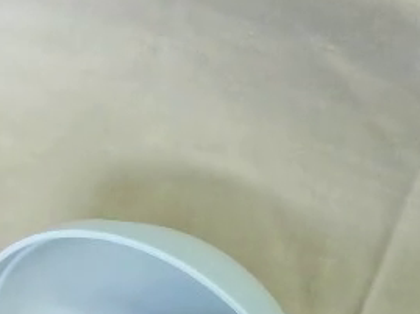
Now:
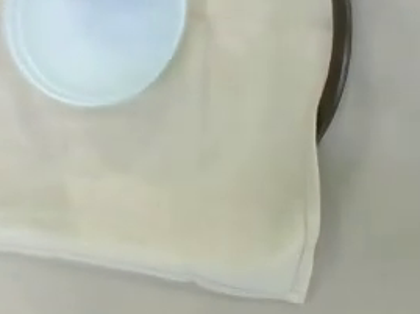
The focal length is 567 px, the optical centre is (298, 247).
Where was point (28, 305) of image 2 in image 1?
out of view
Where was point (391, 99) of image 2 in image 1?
out of view
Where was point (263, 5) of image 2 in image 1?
out of view
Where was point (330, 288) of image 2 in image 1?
out of view
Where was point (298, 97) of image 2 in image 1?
out of view
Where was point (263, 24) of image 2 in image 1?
out of view
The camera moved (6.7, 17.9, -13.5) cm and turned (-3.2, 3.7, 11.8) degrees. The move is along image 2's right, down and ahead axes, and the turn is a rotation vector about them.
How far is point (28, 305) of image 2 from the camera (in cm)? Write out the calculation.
Same point in image 1: out of view, so can't triangulate
Depth by eye ≈ 42.8 cm
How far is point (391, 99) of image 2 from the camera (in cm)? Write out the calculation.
Same point in image 1: out of view, so can't triangulate
Depth by eye ≈ 35.9 cm
